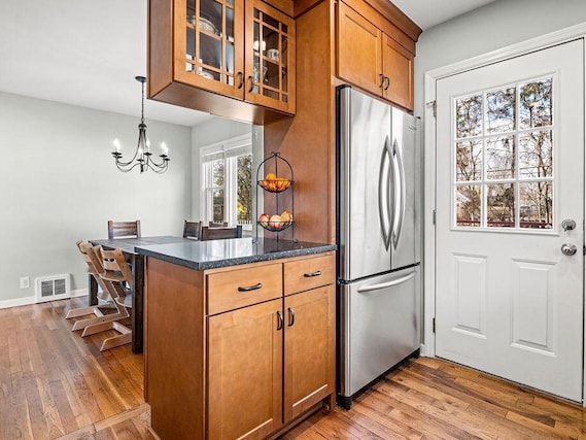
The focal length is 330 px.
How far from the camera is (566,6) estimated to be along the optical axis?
1.90 meters

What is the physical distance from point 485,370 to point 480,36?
230 cm

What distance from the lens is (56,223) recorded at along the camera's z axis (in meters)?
4.33

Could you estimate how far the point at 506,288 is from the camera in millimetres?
2151

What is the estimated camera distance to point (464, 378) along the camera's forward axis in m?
2.20

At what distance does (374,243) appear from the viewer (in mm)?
2042

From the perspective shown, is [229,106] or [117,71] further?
[117,71]

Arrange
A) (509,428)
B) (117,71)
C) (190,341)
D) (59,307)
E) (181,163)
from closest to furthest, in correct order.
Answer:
(190,341) → (509,428) → (117,71) → (59,307) → (181,163)

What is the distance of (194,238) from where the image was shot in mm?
4273

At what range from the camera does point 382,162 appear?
6.87ft

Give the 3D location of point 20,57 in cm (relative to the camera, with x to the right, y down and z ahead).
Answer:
(-253, -151, 307)

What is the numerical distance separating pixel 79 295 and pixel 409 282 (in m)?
4.37

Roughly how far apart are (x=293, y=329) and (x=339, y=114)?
1.22 meters

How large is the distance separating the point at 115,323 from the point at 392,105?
10.6 ft

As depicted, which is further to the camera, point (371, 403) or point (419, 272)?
point (419, 272)

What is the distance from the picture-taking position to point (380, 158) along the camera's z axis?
208cm

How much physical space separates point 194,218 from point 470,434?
4955 millimetres

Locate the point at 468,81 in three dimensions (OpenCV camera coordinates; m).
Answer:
(1.23, -0.97, 2.29)

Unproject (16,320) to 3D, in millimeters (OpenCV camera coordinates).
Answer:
(-2939, 1075, 3528)

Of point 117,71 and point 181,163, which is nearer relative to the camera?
point 117,71

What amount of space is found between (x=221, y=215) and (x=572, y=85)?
432 cm

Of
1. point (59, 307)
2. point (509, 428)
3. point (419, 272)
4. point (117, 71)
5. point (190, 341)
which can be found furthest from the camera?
point (59, 307)

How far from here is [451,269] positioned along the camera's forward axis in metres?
2.41
